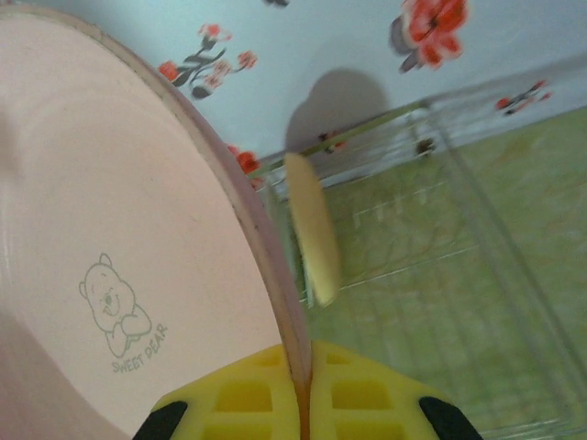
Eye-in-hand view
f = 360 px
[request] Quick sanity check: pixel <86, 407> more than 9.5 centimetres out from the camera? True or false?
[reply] True.
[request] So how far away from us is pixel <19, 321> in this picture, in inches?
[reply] About 6.8 inches from the camera.
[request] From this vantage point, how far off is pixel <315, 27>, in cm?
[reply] It's 39.4 centimetres away.
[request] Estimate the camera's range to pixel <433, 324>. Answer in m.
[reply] I'd say 0.445 metres.
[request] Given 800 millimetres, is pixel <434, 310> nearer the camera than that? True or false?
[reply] True.
